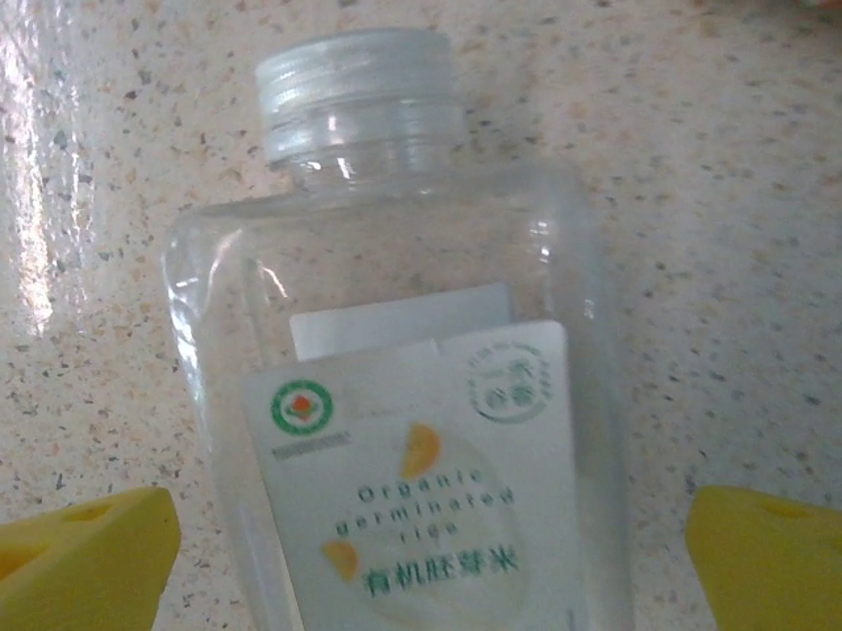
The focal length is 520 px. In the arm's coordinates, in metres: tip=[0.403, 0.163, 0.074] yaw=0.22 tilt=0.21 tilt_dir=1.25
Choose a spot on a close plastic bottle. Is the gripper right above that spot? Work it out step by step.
Close plastic bottle: at (375, 220)
Going straight down, the gripper lands at: (425, 483)
Gap right in the picture ≈ -0.007 m
Gap up in the picture ≈ 0.047 m
Picture right, in the arm's axes = (cos(yaw), sin(yaw)) = (cos(0.22), sin(0.22)) = (0.976, 0.218)
Picture up, in the arm's axes = (-sin(yaw), cos(yaw)) = (-0.218, 0.976)
Move = gap right × picture right + gap up × picture up = -0.007 × (0.976, 0.218) + 0.047 × (-0.218, 0.976) = (-0.017, 0.044) m
Target = tip + move = (0.403, 0.163) + (-0.017, 0.044) = (0.386, 0.207) m
Length of the move = √((-0.017)² + 0.044²) = 0.047 m
Lined up (within 0.02 m)? 0.047 ≥ 0.02, so no
